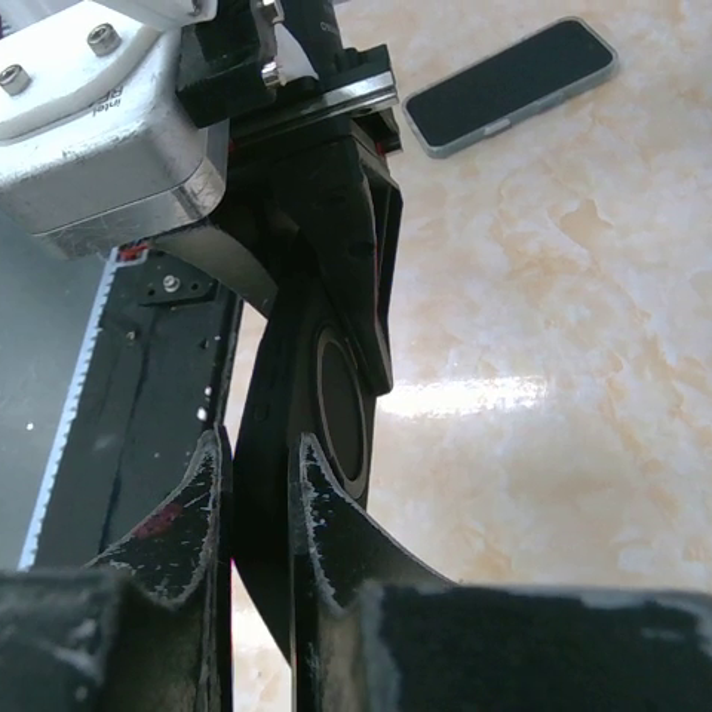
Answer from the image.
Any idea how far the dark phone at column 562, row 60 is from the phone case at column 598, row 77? Somewhere around 3.3 centimetres.
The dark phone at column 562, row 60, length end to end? 15.1 centimetres.
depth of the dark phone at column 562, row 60 Depth: 48.6 centimetres.
